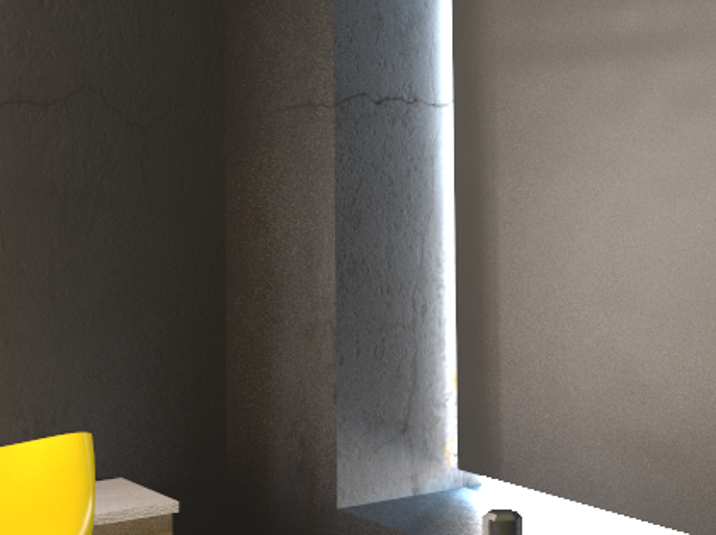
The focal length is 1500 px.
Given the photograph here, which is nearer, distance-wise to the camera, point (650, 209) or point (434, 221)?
point (650, 209)

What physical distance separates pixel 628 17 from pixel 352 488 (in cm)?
165

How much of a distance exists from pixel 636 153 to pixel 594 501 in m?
0.99

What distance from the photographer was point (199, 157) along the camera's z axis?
5.06 m

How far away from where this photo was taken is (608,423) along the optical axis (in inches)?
168

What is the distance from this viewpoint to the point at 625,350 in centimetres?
418

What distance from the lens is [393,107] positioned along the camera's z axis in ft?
15.3

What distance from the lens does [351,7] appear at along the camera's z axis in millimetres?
4552

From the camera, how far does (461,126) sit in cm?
472

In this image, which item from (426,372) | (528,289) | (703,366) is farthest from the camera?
(426,372)

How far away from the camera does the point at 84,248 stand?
4855mm

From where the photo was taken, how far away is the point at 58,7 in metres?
4.74

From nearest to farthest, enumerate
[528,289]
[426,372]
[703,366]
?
1. [703,366]
2. [528,289]
3. [426,372]

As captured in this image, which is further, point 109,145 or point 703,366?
point 109,145

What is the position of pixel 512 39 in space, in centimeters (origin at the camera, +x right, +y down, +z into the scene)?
(47, -68, 448)

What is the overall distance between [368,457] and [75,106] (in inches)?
56.6

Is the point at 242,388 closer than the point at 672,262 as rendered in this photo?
No

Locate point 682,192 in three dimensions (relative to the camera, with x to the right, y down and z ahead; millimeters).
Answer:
(853, -197, 3955)

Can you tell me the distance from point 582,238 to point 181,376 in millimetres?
1522

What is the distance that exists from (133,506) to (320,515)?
0.57m

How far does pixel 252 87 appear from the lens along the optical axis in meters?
4.94

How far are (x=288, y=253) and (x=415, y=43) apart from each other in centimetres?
78

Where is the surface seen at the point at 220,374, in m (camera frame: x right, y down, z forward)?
(-0.46, 0.35, 5.17)
